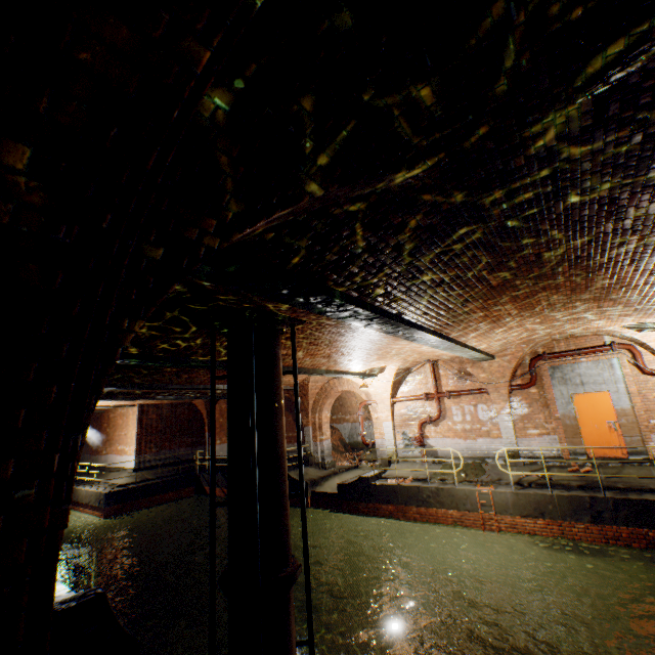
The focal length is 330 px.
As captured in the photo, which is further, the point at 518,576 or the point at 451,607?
the point at 451,607

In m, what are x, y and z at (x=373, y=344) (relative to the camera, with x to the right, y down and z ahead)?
(1.37, 0.51, 9.88)

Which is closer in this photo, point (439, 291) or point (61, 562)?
point (439, 291)

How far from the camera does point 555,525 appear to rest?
9.62 m

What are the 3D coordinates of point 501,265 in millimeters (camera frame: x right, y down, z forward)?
(2572, -913, 4828)

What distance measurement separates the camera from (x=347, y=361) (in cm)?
1188

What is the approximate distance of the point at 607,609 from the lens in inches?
343

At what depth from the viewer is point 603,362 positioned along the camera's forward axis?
440 inches

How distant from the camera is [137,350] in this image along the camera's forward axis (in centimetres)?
682

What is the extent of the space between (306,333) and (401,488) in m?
8.25

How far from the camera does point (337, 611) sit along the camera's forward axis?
12789 mm

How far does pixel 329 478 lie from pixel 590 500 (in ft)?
33.9

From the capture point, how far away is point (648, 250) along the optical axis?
4500 millimetres

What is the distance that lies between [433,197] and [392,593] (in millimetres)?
14368

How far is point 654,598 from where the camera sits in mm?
8250

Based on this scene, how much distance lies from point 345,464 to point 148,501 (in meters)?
11.0

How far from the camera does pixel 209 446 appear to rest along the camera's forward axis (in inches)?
926

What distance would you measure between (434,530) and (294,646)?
26.5 ft

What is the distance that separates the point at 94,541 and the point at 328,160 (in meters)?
21.8

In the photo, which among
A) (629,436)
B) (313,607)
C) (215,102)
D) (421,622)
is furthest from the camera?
(313,607)

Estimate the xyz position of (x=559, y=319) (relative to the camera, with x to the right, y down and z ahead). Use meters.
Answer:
(6.23, -0.21, 8.80)

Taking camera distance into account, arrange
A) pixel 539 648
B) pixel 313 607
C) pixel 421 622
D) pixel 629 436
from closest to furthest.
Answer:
pixel 539 648, pixel 629 436, pixel 421 622, pixel 313 607

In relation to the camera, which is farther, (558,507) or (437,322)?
(558,507)
